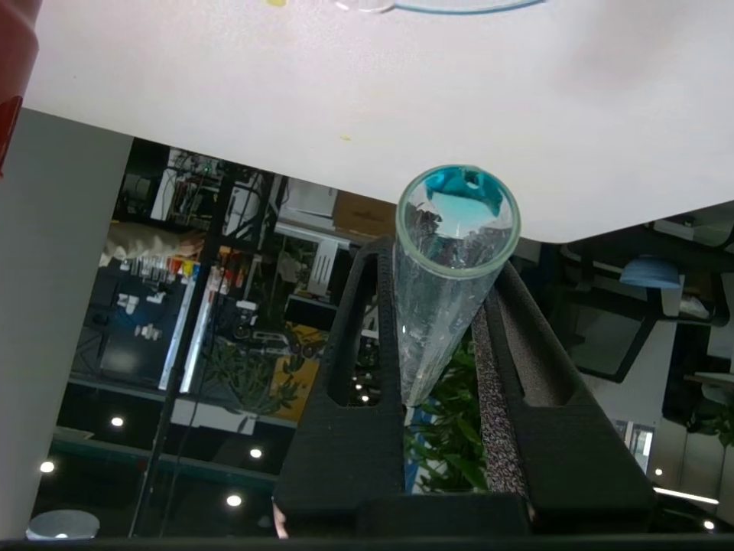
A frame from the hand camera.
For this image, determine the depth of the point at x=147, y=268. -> 220.6 cm
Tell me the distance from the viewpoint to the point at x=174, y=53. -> 27.1 cm
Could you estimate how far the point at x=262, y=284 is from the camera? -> 288.6 cm
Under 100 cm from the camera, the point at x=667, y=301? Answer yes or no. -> no
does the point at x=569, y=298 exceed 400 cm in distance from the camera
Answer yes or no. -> no
